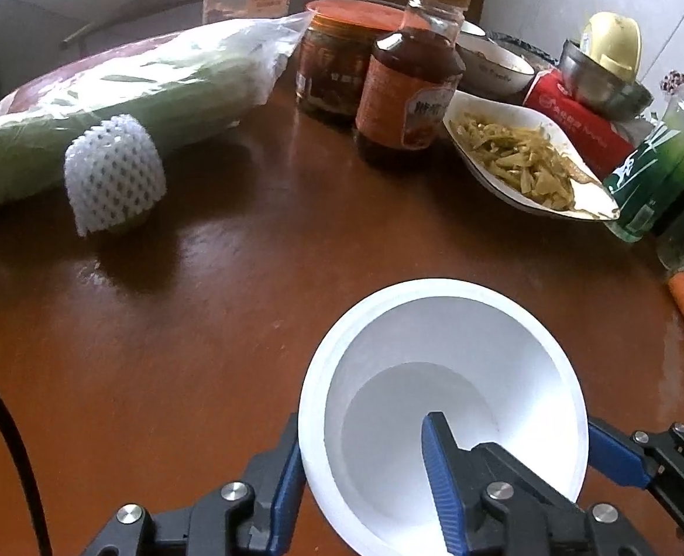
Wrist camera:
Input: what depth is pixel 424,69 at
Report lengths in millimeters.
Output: ~193 mm.
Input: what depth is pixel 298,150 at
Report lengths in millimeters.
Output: ~257 mm.
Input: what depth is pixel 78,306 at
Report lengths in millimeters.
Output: ~165 mm.
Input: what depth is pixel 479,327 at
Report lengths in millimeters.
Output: ~139 mm.
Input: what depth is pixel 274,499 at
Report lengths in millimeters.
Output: ~71 mm.
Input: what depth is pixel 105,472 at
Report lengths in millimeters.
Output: ~123 mm.
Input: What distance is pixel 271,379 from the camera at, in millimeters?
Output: ~162 mm.
